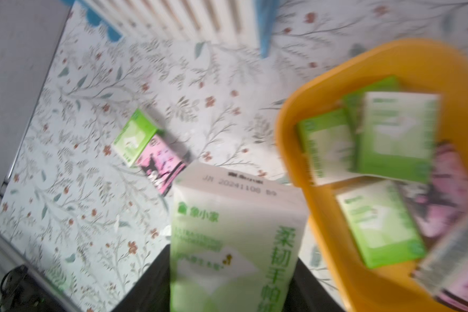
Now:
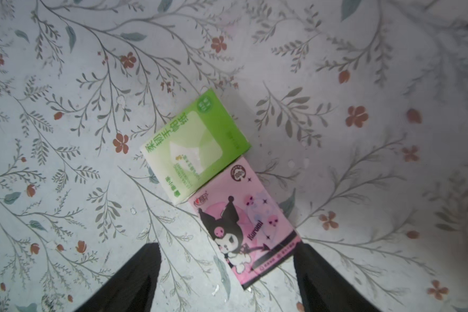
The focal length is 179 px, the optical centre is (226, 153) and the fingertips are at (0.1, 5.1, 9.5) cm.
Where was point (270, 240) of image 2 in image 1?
[170, 168]
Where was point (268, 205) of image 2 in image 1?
[168, 152]
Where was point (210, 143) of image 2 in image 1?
[139, 132]
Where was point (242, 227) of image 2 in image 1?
[157, 166]
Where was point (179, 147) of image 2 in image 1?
[127, 138]
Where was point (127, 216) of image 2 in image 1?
[114, 187]
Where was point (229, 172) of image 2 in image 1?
[149, 143]
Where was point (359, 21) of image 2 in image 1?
[202, 57]
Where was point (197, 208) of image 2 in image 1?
[139, 164]
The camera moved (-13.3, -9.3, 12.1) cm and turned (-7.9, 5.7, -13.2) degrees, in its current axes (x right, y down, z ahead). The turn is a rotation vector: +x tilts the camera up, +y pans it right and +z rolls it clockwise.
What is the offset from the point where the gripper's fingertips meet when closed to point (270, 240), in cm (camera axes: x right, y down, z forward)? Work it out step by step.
In image 1: (170, 168)
Lens distortion: small
Without the rotation = (170, 168) rotated by (7.9, -5.7, 13.2) degrees = (151, 128)
Shift in x = 151 − 270 = -119 px
Pixels from centre = 151 − 226 = -75 px
Depth = (focal length × move right − pixels from centre × move ahead) / shift = (179 × (-13.3) − (-75) × 12.1) / (-119) = (-2380.7 − (-907.5)) / (-119) = -1473.2 / (-119) = 12.4 cm
Right of the camera ≈ 3.1 cm
Down from the camera ≈ 5.6 cm
Offset = (right, down, depth) − fingertips = (3.1, 5.6, 12.4) − (0.1, 5.1, 9.5) = (3.0, 0.5, 2.9) cm
Between the fingers? no
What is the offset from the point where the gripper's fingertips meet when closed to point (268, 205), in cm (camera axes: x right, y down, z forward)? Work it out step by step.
In image 1: (168, 152)
Lens distortion: small
Without the rotation = (168, 152) rotated by (7.9, -5.7, 13.2) degrees = (151, 111)
Shift in x = 151 − 268 = -117 px
Pixels from centre = 151 − 226 = -75 px
Depth = (focal length × move right − pixels from centre × move ahead) / shift = (179 × (-13.3) − (-75) × 12.1) / (-117) = (-2380.7 − (-907.5)) / (-117) = -1473.2 / (-117) = 12.6 cm
Right of the camera ≈ 3.0 cm
Down from the camera ≈ 3.4 cm
Offset = (right, down, depth) − fingertips = (3.0, 3.4, 12.6) − (0.1, 5.1, 9.5) = (2.9, -1.7, 3.1) cm
Between the fingers? no
